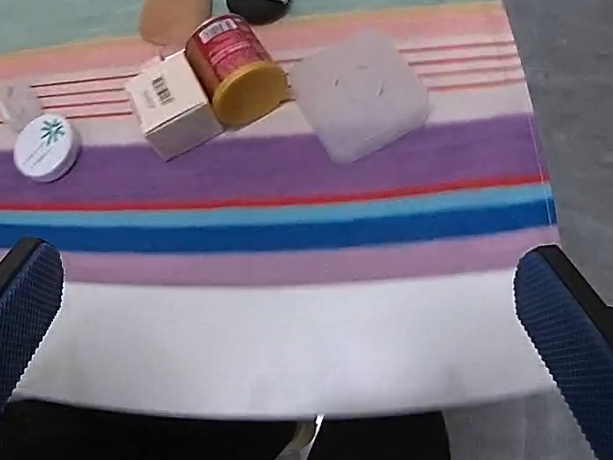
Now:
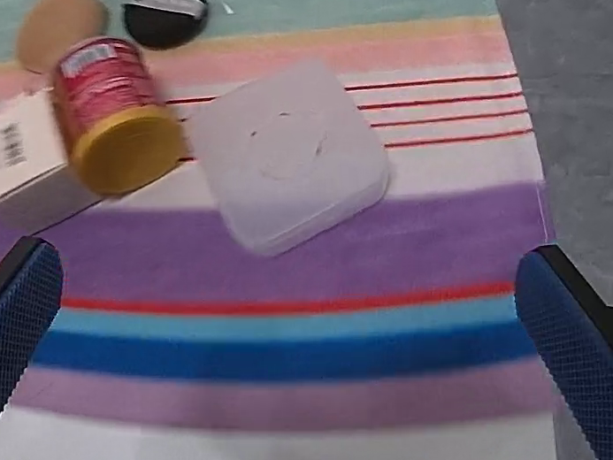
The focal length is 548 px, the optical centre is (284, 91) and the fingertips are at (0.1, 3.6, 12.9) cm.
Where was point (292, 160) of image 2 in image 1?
[364, 99]
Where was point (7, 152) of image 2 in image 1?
[159, 96]
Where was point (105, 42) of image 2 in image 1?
[229, 18]
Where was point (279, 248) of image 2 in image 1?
[356, 156]
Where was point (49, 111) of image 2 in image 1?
[188, 66]
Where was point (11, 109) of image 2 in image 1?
[153, 67]
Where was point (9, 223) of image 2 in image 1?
[155, 149]
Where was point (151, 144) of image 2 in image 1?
[265, 89]
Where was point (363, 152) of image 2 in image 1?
[411, 93]
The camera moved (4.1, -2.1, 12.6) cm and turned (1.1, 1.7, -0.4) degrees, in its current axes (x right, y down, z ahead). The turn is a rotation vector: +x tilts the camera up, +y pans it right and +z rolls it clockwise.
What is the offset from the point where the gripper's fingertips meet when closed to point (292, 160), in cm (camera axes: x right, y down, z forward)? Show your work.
Match in image 1: (364, 99)
Lens distortion: small
Without the rotation = (364, 99) rotated by (-1.1, -1.7, 0.4) degrees = (347, 110)
Disparity in x = 347 - 292 = 55 px
Pixels from centre = 347 - 284 = 63 px
Depth = (focal length * move right - pixels from centre * move ahead) / disparity = (548 * 4.1 - 63 * 12.6) / 55 = (2246.8 - 793.8) / 55 = 1453 / 55 = 26.4 cm
Right of the camera = (x - centre x) * depth / focal length = (292 - 284) * 26.4 / 548 = 0.4 cm
Down from the camera = (y - centre y) * depth / focal length = (160 - 91) * 26.4 / 548 = 3.3 cm
Offset = (right, down, depth) - fingertips = (0.4, 3.3, 26.4) - (0.1, 3.6, 12.9) = (0.3, -0.3, 13.5) cm
Would the fingertips close on that exact spot? no
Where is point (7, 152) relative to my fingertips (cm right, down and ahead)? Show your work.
Match in image 1: (159, 96)
Lens distortion: too large to triangulate
Depth ≈ 25.0 cm
Right of the camera ≈ -14.0 cm
Down from the camera ≈ 3.1 cm
Offset = (right, down, depth) - fingertips = (-14.0, 3.1, 25.0) - (0.1, 3.6, 12.9) = (-14.1, -0.5, 12.1) cm
Would the fingertips close on that exact spot? no
